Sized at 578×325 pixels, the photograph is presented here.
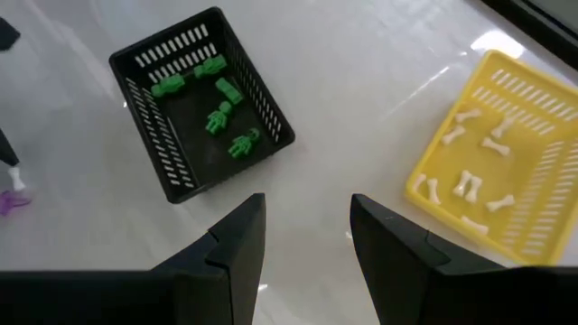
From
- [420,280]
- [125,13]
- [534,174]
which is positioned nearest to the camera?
[420,280]

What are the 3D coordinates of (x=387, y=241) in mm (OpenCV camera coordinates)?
(27, 22, 78)

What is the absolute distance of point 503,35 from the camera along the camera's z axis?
319 mm

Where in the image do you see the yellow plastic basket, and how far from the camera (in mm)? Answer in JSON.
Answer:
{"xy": [433, 184], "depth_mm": 268}

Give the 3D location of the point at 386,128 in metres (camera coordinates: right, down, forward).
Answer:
(0.099, -0.031, 0.294)

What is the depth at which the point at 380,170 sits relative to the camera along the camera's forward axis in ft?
0.927

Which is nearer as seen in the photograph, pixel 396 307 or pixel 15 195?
pixel 396 307

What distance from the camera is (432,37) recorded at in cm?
32.2

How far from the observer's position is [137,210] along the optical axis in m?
0.278

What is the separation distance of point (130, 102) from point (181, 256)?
0.228m

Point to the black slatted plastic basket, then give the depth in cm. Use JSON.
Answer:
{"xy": [154, 143], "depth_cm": 24.6}

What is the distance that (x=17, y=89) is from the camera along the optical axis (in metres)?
0.318

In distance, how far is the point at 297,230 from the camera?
26.9cm

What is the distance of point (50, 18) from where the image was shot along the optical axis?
0.342 metres

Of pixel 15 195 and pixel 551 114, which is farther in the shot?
pixel 15 195

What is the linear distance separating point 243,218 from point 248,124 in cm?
21.9

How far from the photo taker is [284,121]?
0.789 ft

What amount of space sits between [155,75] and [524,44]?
393mm

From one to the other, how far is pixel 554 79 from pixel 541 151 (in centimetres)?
7.0
